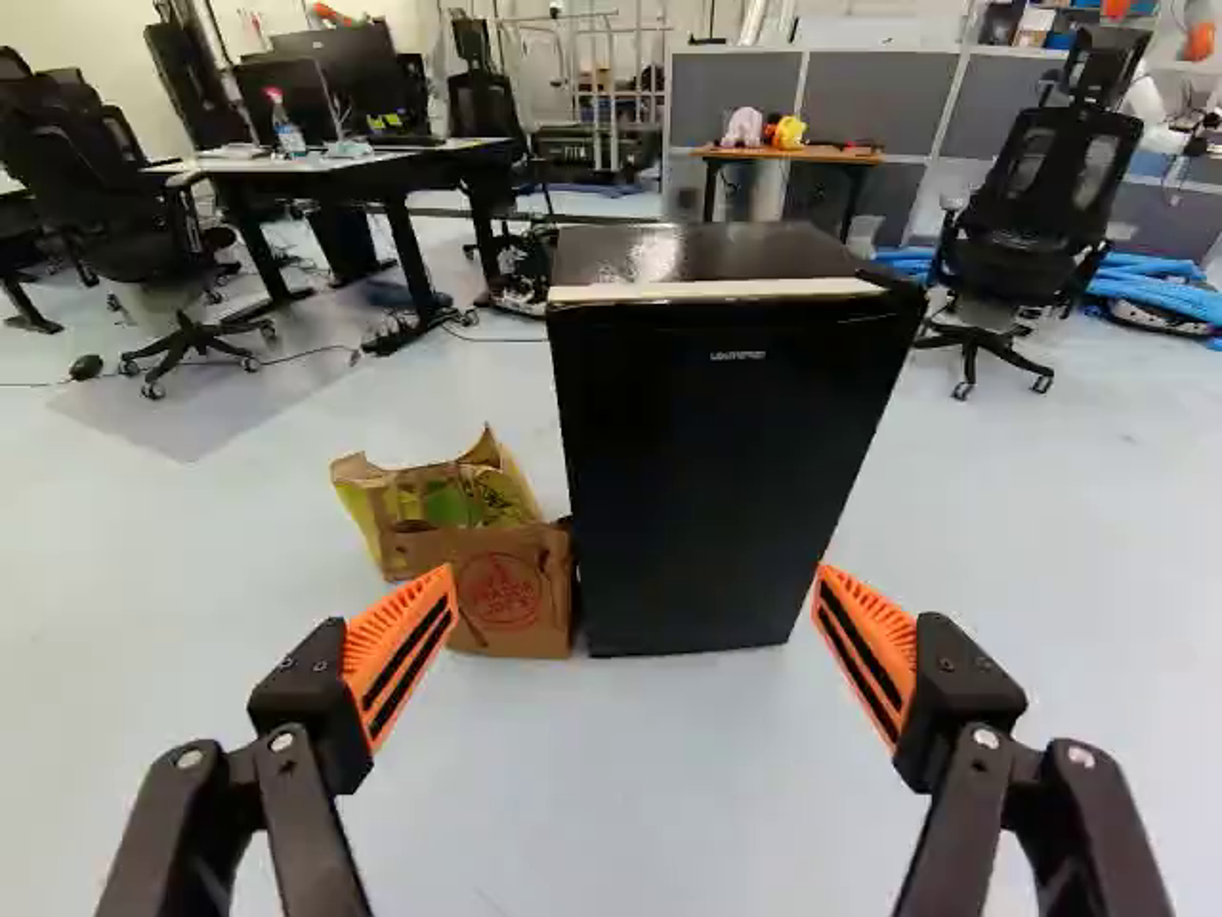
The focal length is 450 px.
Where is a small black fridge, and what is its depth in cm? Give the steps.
Position in the image: (736, 459)
Opposite edges: (562, 444), (877, 428)
Size in pixels = sqrt((877 - 562)^2 + (444 - 428)^2) = 315 px
Real size ≈ 44.0 cm
Distance = focal length * real size / size in pixels = 450 * 44.0 / 315 = 62.9 cm
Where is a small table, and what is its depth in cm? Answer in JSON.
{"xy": [795, 153], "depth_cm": 244.7}
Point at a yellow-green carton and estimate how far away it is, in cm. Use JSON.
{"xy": [434, 501], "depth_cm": 112.6}
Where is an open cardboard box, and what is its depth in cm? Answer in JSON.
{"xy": [512, 581], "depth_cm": 93.5}
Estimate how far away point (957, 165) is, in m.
2.636
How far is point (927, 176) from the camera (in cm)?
271.7
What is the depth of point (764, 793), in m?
0.793
